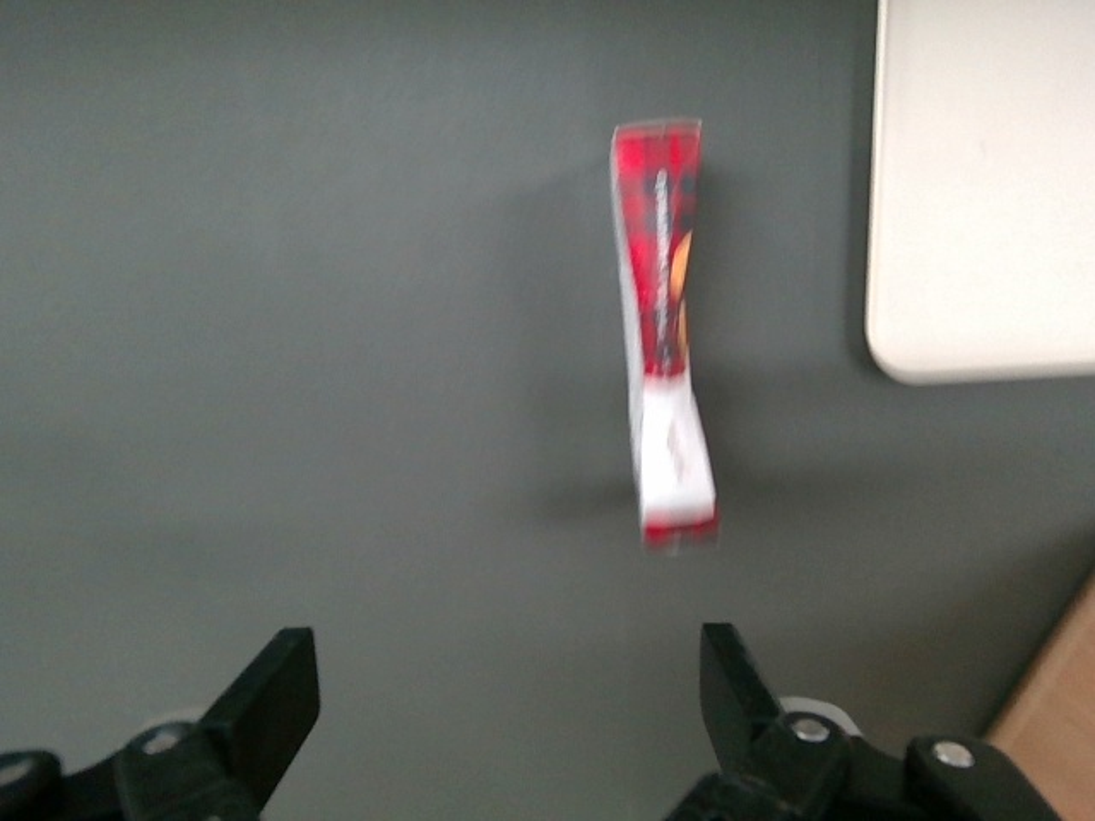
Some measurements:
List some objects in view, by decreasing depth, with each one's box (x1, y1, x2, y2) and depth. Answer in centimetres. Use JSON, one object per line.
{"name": "white plastic tray", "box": [866, 0, 1095, 383], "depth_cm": 39.4}
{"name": "red white stick packet", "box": [611, 120, 719, 547], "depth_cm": 30.1}

